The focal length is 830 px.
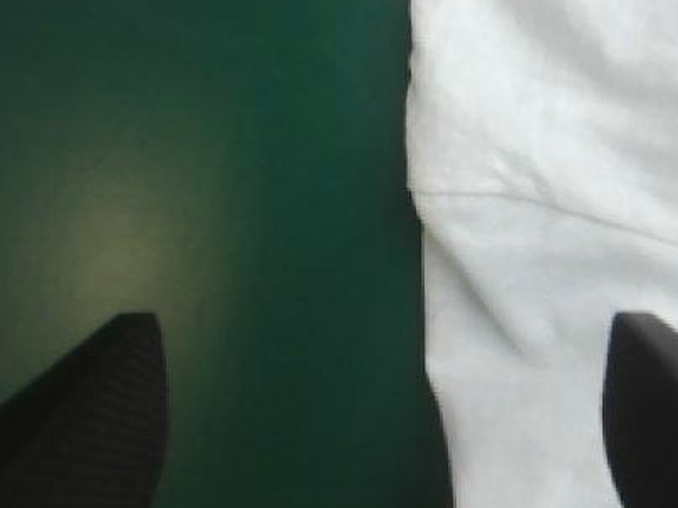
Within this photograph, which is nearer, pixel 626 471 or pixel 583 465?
pixel 626 471

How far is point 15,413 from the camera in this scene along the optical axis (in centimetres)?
9.2

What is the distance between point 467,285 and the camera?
0.227 m

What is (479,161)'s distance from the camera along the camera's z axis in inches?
8.77

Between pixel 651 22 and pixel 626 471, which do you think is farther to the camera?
pixel 651 22

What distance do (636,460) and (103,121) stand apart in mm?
184

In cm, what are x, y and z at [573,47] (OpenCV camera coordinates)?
(6.3, -5.5, 21.6)

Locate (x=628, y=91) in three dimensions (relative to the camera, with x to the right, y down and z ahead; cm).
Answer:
(7.6, -4.3, 21.2)

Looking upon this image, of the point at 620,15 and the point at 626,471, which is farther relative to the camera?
the point at 620,15

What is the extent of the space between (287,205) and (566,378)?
0.292ft

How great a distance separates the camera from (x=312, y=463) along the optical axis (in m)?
0.238

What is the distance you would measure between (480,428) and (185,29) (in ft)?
0.456

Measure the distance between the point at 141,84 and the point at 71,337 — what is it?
0.247 ft

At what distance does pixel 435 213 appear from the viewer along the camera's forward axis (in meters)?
0.224

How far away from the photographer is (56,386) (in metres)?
0.097

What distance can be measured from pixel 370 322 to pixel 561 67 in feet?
0.288

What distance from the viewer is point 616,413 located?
0.377 ft

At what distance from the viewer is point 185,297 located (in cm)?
24.2

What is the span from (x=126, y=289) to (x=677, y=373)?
178 mm

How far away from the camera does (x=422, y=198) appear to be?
22.5 centimetres

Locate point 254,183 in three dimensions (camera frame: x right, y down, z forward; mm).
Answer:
(-24, -20, 238)
